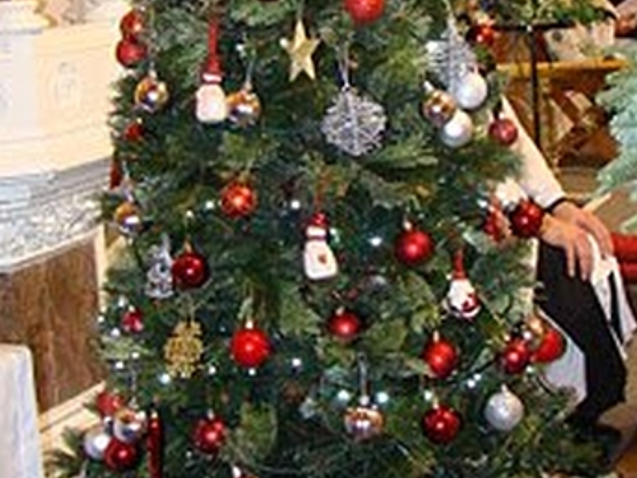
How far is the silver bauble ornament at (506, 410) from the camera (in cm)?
249.8
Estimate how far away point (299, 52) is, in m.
2.38
